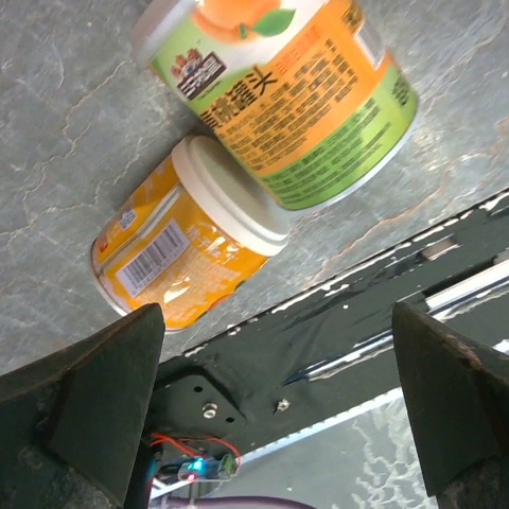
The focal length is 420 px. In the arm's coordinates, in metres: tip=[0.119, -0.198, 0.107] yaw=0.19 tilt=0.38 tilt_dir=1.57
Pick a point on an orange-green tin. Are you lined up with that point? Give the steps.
Orange-green tin: pixel (293, 97)
Where the gripper would land: (269, 258)
Error right in the image ≈ 0.008 m
Error up in the image ≈ 0.070 m
Image right, in the arm's axes = (cos(yaw), sin(yaw)) = (cos(0.19), sin(0.19)) = (0.982, 0.189)
Image up, in the arm's axes = (-sin(yaw), cos(yaw)) = (-0.189, 0.982)
Move = error right × image right + error up × image up = 0.008 × (0.982, 0.189) + 0.070 × (-0.189, 0.982) = (-0.005, 0.070) m
Goal = tip + move = (0.119, -0.198) + (-0.005, 0.070) = (0.114, -0.128) m
Distance to move = √((-0.005)² + 0.070²) = 0.070 m
Lined up (within 0.02 m)? 0.070 ≥ 0.02, so no
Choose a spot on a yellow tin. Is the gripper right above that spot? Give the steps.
Yellow tin: pixel (175, 255)
Where the gripper would land: (269, 258)
Error right in the image ≈ -0.038 m
Error up in the image ≈ 0.006 m
Image right, in the arm's axes = (cos(yaw), sin(yaw)) = (cos(0.19), sin(0.19)) = (0.982, 0.189)
Image up, in the arm's axes = (-sin(yaw), cos(yaw)) = (-0.189, 0.982)
Move = error right × image right + error up × image up = -0.038 × (0.982, 0.189) + 0.006 × (-0.189, 0.982) = (-0.038, -0.001) m
Goal = tip + move = (0.119, -0.198) + (-0.038, -0.001) = (0.081, -0.199) m
Distance to move = √((-0.038)² + (-0.001)²) = 0.038 m
Lined up (within 0.02 m)? 0.038 ≥ 0.02, so no
